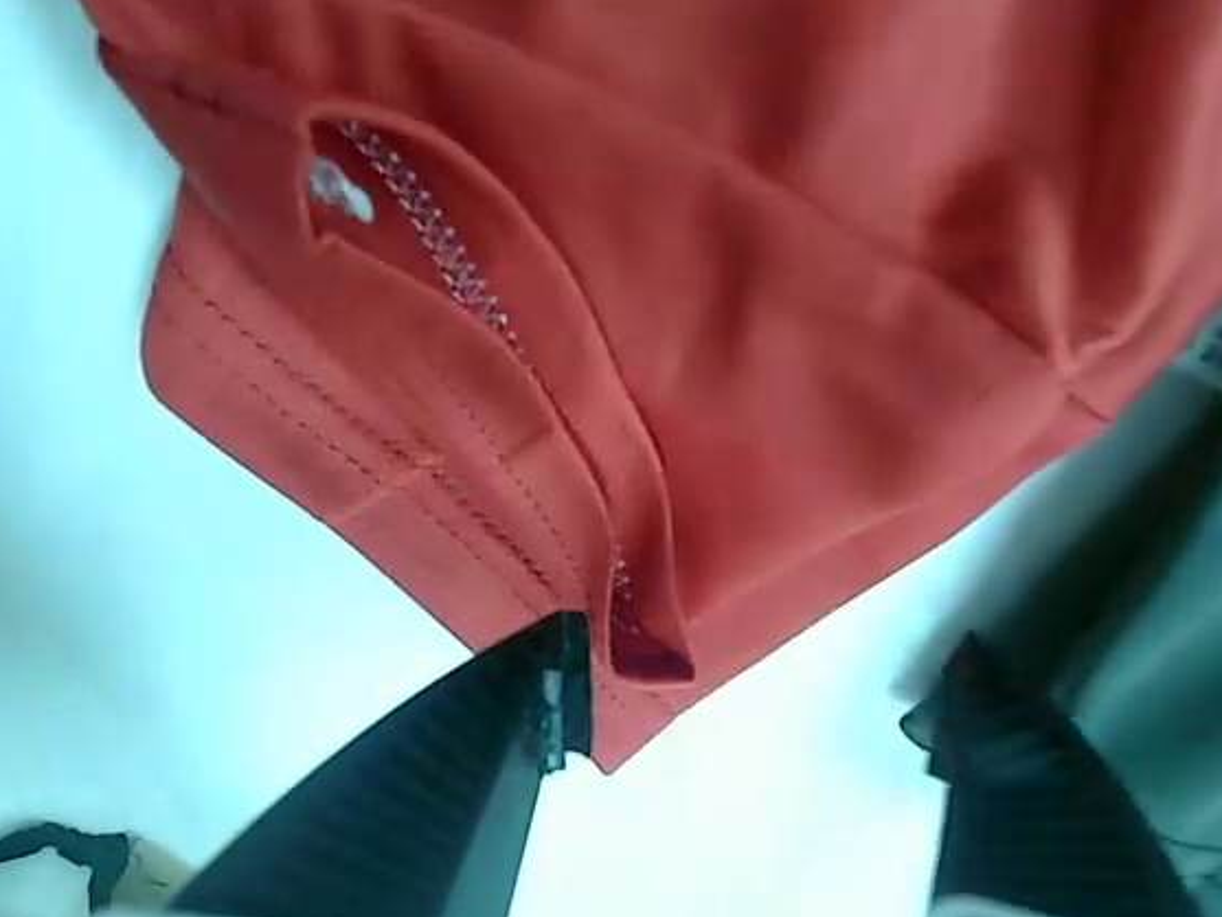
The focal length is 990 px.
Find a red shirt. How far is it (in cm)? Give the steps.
Location: (757, 310)
Endpoints: (148, 376), (1155, 376)
Apparent size = 1155 - 148 = 1007 px
Real size: about 15.2 cm
Distance from the camera = focal length * real size / apparent size = 990 * 15.2 / 1007 = 14.9 cm
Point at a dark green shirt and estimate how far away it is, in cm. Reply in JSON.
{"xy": [1218, 683], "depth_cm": 14.9}
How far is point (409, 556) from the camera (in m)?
0.17
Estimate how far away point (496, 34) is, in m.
0.13
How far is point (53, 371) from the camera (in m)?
0.15
